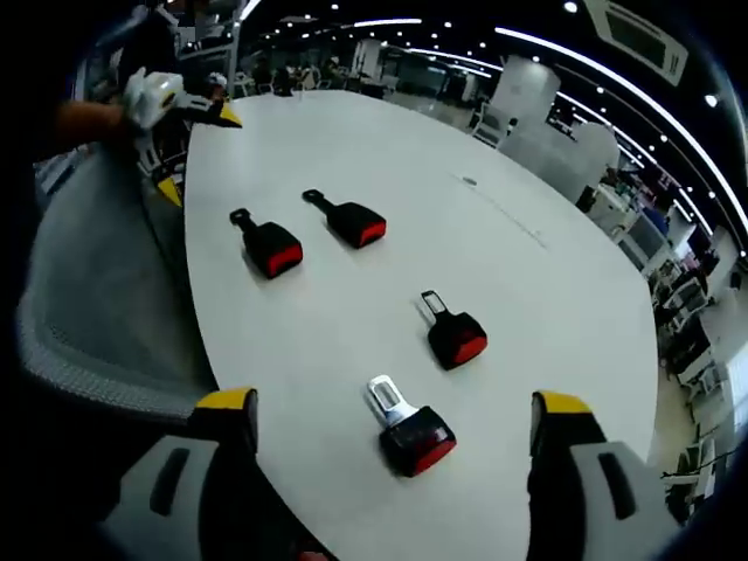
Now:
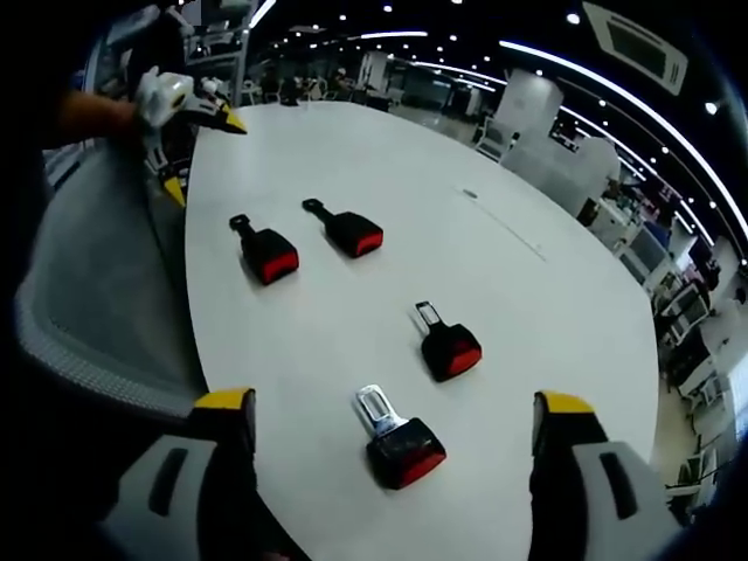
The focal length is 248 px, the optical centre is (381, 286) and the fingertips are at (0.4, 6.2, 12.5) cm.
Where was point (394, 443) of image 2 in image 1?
[407, 432]
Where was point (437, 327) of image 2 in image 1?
[443, 316]
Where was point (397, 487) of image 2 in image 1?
[411, 475]
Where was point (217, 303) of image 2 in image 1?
[222, 299]
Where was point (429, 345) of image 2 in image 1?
[435, 334]
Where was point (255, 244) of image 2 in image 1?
[257, 238]
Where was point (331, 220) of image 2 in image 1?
[333, 210]
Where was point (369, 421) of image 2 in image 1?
[381, 411]
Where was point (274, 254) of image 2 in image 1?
[277, 247]
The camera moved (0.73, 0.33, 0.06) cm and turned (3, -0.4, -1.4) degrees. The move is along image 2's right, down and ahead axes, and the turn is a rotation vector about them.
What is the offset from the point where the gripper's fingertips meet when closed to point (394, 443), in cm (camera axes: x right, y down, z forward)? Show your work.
Match in image 1: (407, 432)
Lens distortion: too large to triangulate
Depth ≈ 15.1 cm
Right of the camera ≈ 0.9 cm
Down from the camera ≈ 11.1 cm
From the fingertips = (right, down, depth) − fingertips = (0.9, 11.1, 15.1) − (0.4, 6.2, 12.5) = (0.5, 4.9, 2.6) cm
Between the fingers? no
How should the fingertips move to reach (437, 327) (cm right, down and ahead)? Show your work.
Match in image 1: (443, 316)
Lens distortion: small
With the camera's turn undone = (443, 316) rotated by (-3, 0.4, 1.4) degrees = (444, 331)
Parallax in x = 444 − 437 = 7 px, too small to triangulate
Depth ≈ 24.7 cm
Right of the camera ≈ 5.7 cm
Down from the camera ≈ 4.2 cm
From the fingertips = (right, down, depth) − fingertips = (5.7, 4.2, 24.7) − (0.4, 6.2, 12.5) = (5.3, -2.0, 12.2) cm
Between the fingers? no
